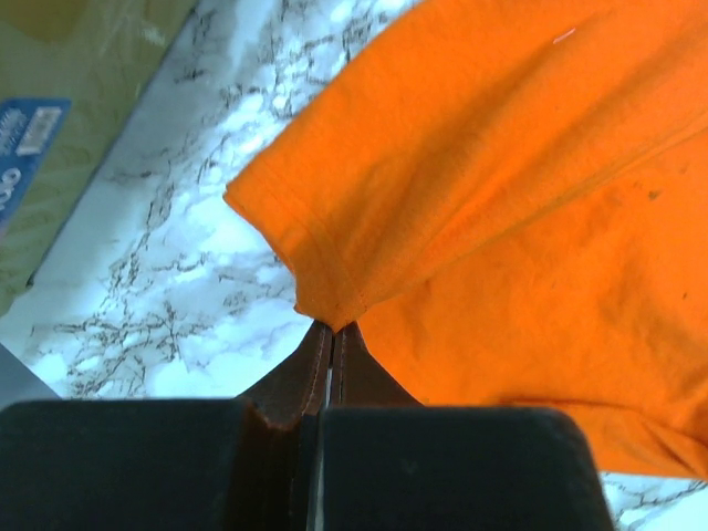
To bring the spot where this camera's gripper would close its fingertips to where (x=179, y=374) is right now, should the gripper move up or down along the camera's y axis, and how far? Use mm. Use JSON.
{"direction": "down", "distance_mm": 42}

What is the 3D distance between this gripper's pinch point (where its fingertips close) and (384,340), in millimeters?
80

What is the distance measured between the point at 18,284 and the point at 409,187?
0.198 meters

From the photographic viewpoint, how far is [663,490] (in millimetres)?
233

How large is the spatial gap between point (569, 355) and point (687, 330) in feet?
0.172

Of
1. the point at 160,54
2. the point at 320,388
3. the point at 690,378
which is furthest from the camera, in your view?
the point at 690,378

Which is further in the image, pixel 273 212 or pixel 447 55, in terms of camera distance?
pixel 273 212

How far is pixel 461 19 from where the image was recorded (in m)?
0.175

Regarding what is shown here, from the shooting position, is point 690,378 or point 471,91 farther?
point 690,378

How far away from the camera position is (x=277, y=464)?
0.160 feet

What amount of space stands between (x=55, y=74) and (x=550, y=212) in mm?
191

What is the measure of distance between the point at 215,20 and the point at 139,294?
0.477ft

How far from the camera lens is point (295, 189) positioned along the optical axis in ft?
0.648

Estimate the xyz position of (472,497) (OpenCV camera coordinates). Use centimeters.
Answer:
(0.8, 1.5, 2.9)

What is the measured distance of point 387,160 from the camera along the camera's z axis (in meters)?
0.193

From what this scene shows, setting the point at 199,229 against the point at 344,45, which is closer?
the point at 344,45

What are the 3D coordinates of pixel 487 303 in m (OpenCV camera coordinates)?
(0.064, 0.016, 0.211)

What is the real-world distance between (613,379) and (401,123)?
0.162 m

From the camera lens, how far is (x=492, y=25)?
0.174 m

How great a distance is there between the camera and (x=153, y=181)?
0.217 meters

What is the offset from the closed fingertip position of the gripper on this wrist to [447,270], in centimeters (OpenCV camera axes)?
(5.0, -1.9, 6.0)

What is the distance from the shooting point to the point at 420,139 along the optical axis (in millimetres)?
189

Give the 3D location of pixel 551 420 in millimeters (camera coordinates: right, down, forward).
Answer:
(15, 11, 32)

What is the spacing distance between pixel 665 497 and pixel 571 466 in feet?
0.912

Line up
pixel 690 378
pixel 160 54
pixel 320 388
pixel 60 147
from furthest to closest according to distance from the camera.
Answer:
1. pixel 690 378
2. pixel 160 54
3. pixel 60 147
4. pixel 320 388

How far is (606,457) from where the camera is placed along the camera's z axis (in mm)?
220

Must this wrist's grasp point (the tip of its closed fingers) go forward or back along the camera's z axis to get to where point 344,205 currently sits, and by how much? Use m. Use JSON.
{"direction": "forward", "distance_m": 0.047}
